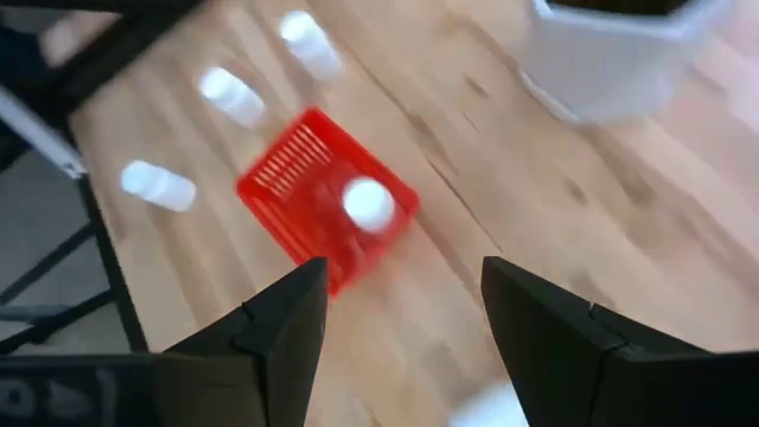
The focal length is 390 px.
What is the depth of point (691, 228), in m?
0.305
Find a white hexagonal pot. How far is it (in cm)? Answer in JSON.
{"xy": [601, 59], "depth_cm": 25.6}
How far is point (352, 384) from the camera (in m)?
0.351
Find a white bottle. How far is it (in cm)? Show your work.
Pixel: (161, 187)
Endpoints: (151, 202), (164, 169)
Apparent size = sqrt((164 - 151)^2 + (202 - 169)^2) = 35 px
Actual size ≈ 3.8 cm
Distance = focal length * actual size / apparent size = 390 * 3.8 / 35 = 42.3 cm
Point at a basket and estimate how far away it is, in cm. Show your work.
Pixel: (291, 185)
Endpoints: (271, 147), (382, 252)
Apparent size = sqrt((382 - 271)^2 + (252 - 147)^2) = 153 px
Actual size ≈ 14.9 cm
Distance = focal length * actual size / apparent size = 390 * 14.9 / 153 = 38.0 cm
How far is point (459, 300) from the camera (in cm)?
34.3
